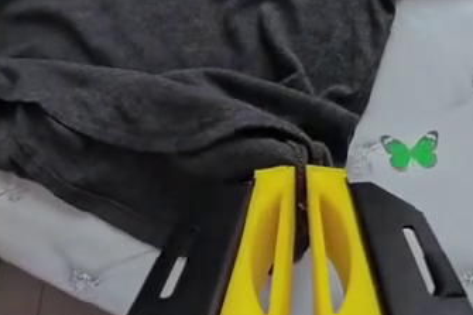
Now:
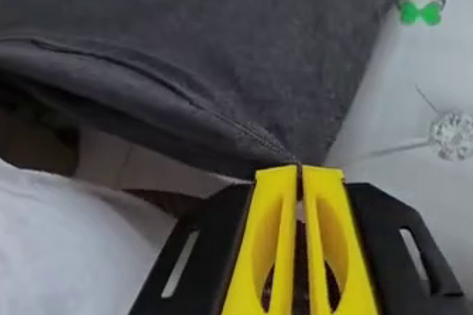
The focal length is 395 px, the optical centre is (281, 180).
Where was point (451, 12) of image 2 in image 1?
[442, 146]
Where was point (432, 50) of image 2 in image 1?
[428, 192]
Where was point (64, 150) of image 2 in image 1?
out of view
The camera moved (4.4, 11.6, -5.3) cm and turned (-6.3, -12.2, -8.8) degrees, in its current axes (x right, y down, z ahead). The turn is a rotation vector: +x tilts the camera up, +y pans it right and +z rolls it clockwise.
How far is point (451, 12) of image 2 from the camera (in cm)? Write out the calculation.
Same point in image 1: (442, 146)
Lens distortion: too large to triangulate
Depth: about 30.9 cm
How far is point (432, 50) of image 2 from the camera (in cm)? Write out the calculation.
Same point in image 1: (428, 192)
Lens distortion: too large to triangulate
Depth: about 30.9 cm
